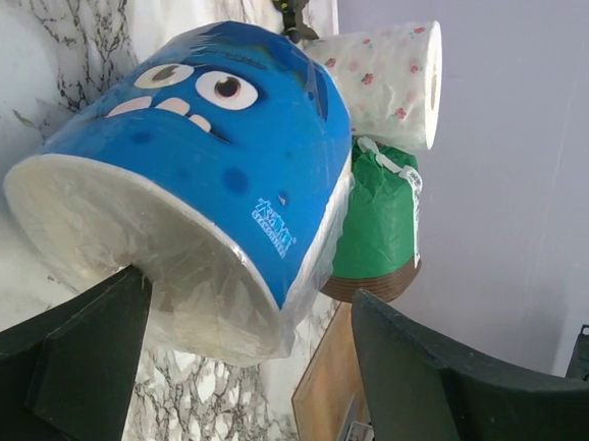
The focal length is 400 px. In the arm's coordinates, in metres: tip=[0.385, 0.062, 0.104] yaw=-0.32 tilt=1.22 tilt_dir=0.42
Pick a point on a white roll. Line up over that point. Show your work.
White roll: at (386, 70)
Spot straight below the gripper: (248, 299)
Error right in the image ≈ 0.237 m
Error up in the image ≈ 0.130 m
Image right, in the arm's axes = (cos(yaw), sin(yaw)) = (cos(-0.32), sin(-0.32)) = (0.949, -0.315)
Image up, in the arm's axes = (-sin(yaw), cos(yaw)) = (0.315, 0.949)
Move = error right × image right + error up × image up = 0.237 × (0.949, -0.315) + 0.130 × (0.315, 0.949) = (0.266, 0.049) m
Goal = tip + move = (0.385, 0.062) + (0.266, 0.049) = (0.651, 0.111) m
Length of the move = √(0.266² + 0.049²) = 0.270 m
Already lined up (within 0.02 m)? 0.270 ≥ 0.02, so no
